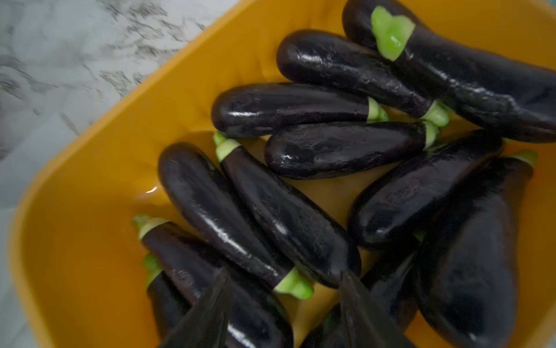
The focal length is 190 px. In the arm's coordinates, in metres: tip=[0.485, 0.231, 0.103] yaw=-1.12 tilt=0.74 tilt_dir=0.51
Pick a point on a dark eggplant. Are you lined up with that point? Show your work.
Dark eggplant: at (336, 149)
Going straight down, the gripper lands at: (284, 267)
Error right in the picture ≈ 0.042 m
Error up in the picture ≈ 0.080 m
Picture right, in the arm's axes = (cos(yaw), sin(yaw)) = (cos(-1.12), sin(-1.12)) = (0.436, -0.900)
Picture up, in the arm's axes = (-sin(yaw), cos(yaw)) = (0.900, 0.436)
Move = error right * picture right + error up * picture up = 0.042 * (0.436, -0.900) + 0.080 * (0.900, 0.436) = (0.090, -0.003) m
New position = tip + move = (0.485, 0.231) + (0.090, -0.003) = (0.575, 0.228) m
Length of the move = sqrt(0.090^2 + (-0.003)^2) = 0.090 m
Lined up (within 0.02 m)? 0.090 >= 0.02, so no
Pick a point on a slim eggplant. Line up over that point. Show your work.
Slim eggplant: at (307, 235)
Going straight down, the gripper lands at: (284, 267)
Error right in the picture ≈ 0.017 m
Error up in the picture ≈ 0.021 m
Picture right, in the arm's axes = (cos(yaw), sin(yaw)) = (cos(-1.12), sin(-1.12)) = (0.436, -0.900)
Picture up, in the arm's axes = (-sin(yaw), cos(yaw)) = (0.900, 0.436)
Move = error right * picture right + error up * picture up = 0.017 * (0.436, -0.900) + 0.021 * (0.900, 0.436) = (0.026, -0.006) m
New position = tip + move = (0.485, 0.231) + (0.026, -0.006) = (0.511, 0.225) m
Length of the move = sqrt(0.026^2 + (-0.006)^2) = 0.027 m
Lined up before moving (within 0.02 m)? 0.027 >= 0.02, so no
